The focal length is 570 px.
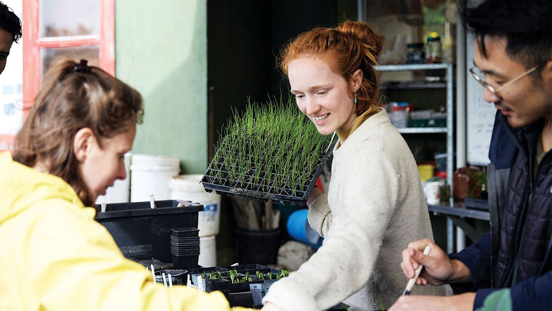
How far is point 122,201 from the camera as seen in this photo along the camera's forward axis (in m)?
4.85

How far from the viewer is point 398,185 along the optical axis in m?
1.72

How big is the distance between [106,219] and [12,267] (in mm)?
1455

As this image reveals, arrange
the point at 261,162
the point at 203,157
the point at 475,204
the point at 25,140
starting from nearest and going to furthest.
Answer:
the point at 25,140
the point at 261,162
the point at 475,204
the point at 203,157

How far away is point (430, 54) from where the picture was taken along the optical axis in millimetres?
5418

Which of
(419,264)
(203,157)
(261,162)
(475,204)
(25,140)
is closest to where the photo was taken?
(25,140)

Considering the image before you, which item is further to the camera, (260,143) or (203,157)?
(203,157)

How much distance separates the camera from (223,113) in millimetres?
5461

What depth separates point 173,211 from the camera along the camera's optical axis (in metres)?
2.81

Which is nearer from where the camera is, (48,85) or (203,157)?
(48,85)

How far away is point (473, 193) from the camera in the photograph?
4.58 meters

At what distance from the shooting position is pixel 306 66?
1.97 m

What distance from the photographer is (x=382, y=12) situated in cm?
624

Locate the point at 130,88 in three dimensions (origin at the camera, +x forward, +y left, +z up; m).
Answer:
(1.49, 0.38, 0.18)

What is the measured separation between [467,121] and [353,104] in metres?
3.16

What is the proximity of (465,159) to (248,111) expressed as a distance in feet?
8.88

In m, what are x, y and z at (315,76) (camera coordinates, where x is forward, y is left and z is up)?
(1.97, -0.14, 0.27)

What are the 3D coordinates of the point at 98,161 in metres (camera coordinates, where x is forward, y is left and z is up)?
(1.39, 0.43, -0.02)

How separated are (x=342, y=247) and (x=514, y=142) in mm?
582

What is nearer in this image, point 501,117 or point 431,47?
point 501,117

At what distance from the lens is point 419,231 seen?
6.10ft

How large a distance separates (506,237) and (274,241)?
4.20 m

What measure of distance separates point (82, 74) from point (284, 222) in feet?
16.0
